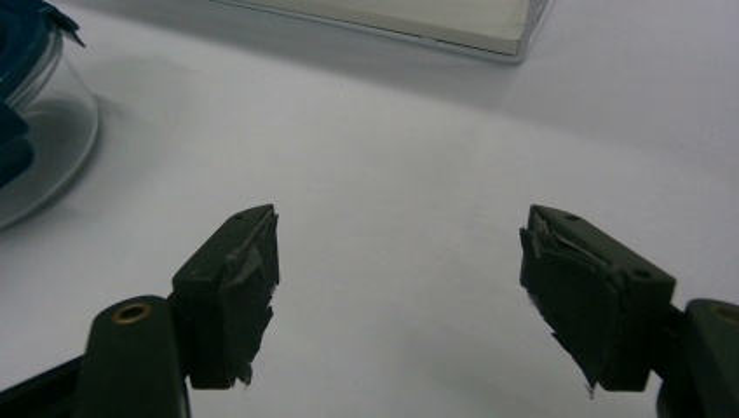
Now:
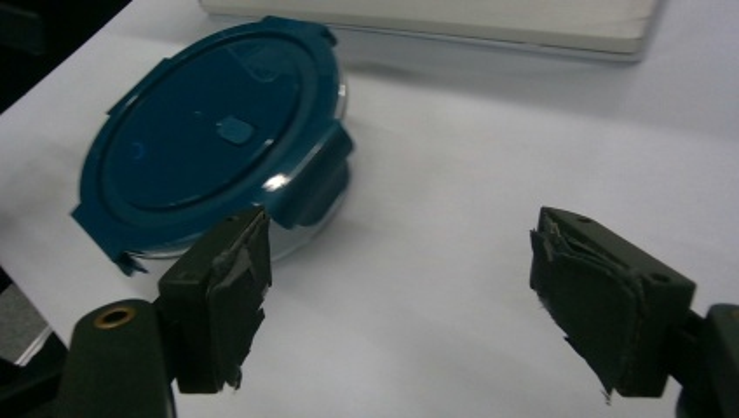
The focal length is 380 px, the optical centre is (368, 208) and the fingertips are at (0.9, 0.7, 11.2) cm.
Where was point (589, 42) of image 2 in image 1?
[477, 41]
